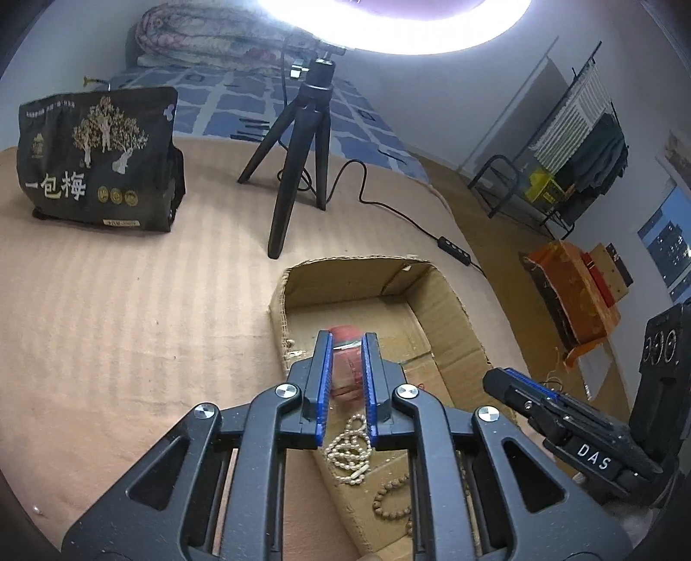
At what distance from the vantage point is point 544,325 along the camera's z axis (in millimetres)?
1111

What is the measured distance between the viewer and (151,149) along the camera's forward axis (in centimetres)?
16.5

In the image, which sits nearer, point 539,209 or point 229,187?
point 229,187

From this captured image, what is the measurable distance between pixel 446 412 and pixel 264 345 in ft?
0.56

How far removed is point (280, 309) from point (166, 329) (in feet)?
0.35

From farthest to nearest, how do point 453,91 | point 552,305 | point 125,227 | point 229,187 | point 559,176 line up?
1. point 559,176
2. point 453,91
3. point 552,305
4. point 229,187
5. point 125,227

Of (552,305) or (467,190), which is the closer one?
(552,305)

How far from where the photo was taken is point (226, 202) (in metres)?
0.29

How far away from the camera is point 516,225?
5.985 feet

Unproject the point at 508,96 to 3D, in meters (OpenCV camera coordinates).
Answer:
(1.179, -1.283, 1.352)

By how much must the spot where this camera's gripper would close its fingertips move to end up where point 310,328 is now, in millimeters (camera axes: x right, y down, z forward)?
(-32, 15, 100)

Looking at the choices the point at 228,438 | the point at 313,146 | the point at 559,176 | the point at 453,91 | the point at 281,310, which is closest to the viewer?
the point at 228,438

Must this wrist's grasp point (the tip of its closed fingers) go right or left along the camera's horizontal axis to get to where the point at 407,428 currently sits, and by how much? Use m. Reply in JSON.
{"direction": "right", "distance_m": 0.018}

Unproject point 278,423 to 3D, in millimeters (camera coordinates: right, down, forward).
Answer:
(-19, 43, 66)

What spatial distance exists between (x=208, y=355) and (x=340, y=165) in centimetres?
38.4

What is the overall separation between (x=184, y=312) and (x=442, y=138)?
1944mm

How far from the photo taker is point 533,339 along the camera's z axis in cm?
98.2

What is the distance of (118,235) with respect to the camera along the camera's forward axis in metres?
0.20

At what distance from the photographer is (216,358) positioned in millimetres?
185

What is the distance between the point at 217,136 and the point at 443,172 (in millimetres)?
1715

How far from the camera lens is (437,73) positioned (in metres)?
1.22

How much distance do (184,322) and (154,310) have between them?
30 millimetres

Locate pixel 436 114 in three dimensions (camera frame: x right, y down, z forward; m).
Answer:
(0.603, -1.051, 1.476)

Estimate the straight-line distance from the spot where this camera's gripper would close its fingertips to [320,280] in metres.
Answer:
0.10

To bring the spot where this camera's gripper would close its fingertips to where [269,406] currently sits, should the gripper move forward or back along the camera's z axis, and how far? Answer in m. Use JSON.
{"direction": "back", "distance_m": 0.060}

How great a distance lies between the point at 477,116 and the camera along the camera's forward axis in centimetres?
150.6

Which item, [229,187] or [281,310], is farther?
[229,187]
